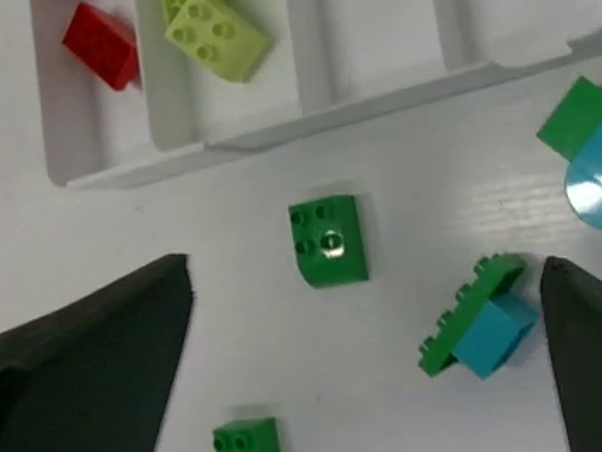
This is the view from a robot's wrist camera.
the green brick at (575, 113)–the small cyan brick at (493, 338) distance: 10.4 cm
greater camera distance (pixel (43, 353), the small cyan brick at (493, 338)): the small cyan brick at (493, 338)
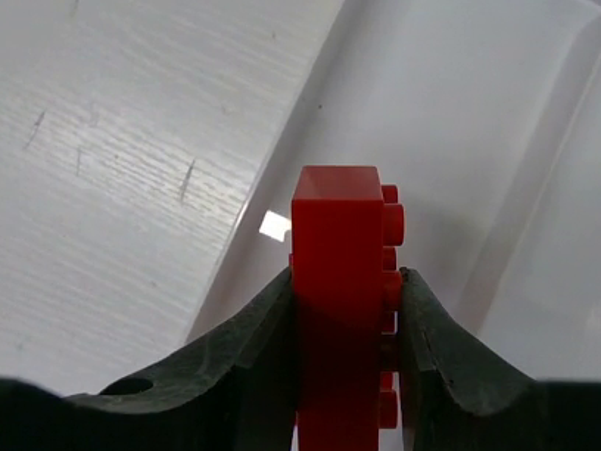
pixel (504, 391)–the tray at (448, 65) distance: 19.0 cm
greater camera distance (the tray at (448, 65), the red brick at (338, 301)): the tray
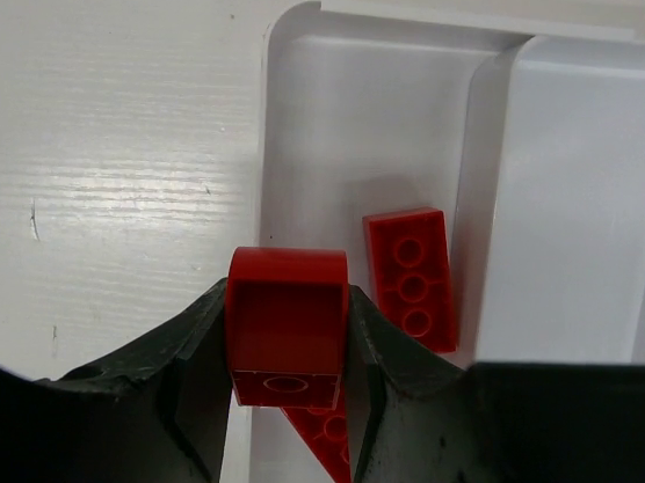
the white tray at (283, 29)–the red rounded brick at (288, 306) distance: 12.3 cm
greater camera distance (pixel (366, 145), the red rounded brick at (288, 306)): pixel (366, 145)
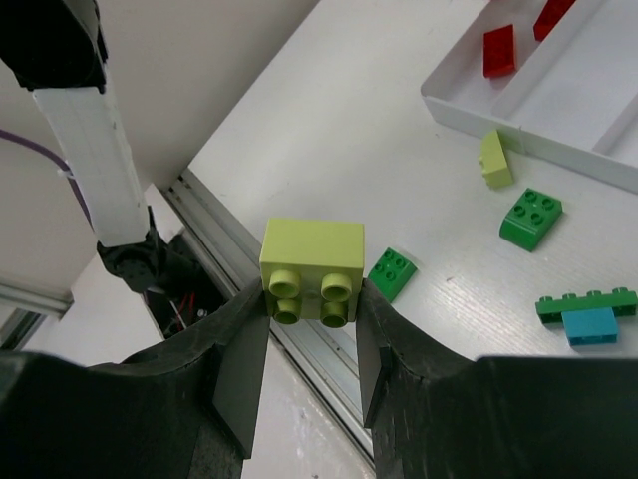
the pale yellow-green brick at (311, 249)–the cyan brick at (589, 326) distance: 25.1 cm
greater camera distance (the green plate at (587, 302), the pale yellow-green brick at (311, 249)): the green plate
